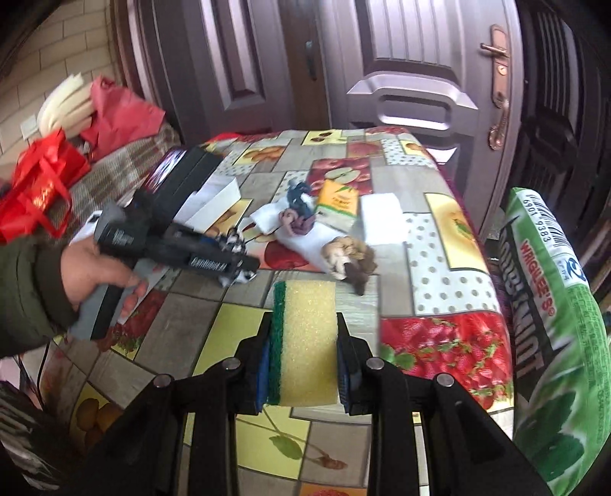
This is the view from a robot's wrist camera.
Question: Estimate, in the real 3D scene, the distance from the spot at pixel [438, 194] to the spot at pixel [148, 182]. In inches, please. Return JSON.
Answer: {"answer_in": 15.7}

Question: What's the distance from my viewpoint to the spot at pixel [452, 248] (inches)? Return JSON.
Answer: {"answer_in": 9.9}

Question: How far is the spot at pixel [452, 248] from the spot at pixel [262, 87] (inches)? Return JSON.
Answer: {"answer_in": 36.8}

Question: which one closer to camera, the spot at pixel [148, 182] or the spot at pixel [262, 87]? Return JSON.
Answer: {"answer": "spot at pixel [148, 182]"}

